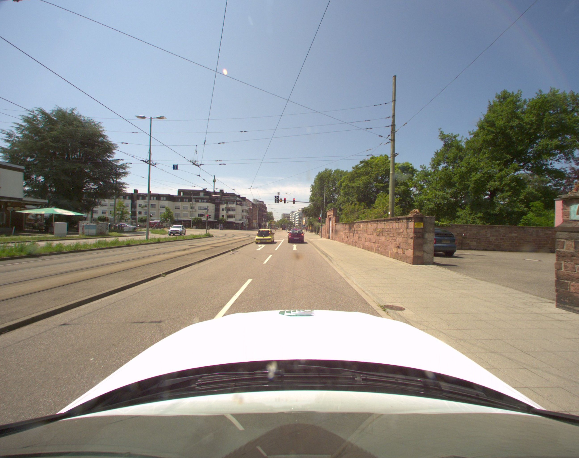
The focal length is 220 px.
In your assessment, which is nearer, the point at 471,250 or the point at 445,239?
the point at 445,239

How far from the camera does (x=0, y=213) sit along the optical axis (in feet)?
73.7

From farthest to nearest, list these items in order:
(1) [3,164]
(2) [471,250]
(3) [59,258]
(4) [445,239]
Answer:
1. (1) [3,164]
2. (2) [471,250]
3. (4) [445,239]
4. (3) [59,258]

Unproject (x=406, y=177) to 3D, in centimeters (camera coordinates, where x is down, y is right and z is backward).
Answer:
(-686, 1571, -3016)

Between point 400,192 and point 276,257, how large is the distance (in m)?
23.3

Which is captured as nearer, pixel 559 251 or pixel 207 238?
pixel 559 251

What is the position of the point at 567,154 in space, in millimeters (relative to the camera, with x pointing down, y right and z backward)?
(-8044, 30610, -24215)

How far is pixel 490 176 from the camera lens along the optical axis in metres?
25.0

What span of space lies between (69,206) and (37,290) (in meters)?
39.1

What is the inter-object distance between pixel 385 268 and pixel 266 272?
14.0ft

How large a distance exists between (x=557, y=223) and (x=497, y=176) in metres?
23.3

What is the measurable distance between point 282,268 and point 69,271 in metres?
6.99

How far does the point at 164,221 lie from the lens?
70736 millimetres

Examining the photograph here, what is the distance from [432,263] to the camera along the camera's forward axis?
8.65 m

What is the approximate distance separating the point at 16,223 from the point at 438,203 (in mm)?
51134

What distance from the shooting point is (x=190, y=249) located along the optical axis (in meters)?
14.5

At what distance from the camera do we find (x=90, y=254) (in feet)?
35.4

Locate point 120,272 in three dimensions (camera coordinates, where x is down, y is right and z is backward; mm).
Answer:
(1427, -5591, -6994)

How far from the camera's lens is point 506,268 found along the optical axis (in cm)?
826

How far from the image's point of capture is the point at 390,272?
7307mm

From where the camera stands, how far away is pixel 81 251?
37.2ft

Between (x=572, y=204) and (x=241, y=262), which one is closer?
(x=572, y=204)

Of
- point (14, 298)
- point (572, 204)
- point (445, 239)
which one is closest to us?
point (572, 204)
